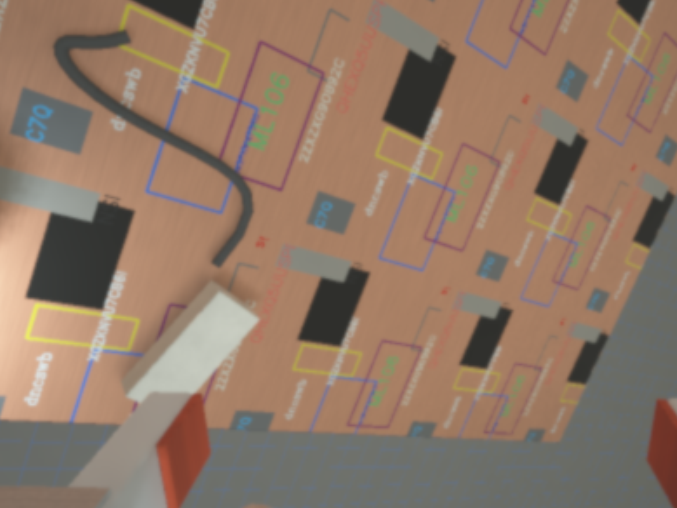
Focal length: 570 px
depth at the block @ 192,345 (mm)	374
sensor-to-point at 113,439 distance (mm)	99
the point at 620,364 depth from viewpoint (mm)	1991
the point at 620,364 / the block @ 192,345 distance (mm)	2015
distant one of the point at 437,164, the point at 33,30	point at 437,164
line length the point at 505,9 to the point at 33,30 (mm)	304
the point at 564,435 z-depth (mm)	1972
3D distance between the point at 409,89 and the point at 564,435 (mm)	1920
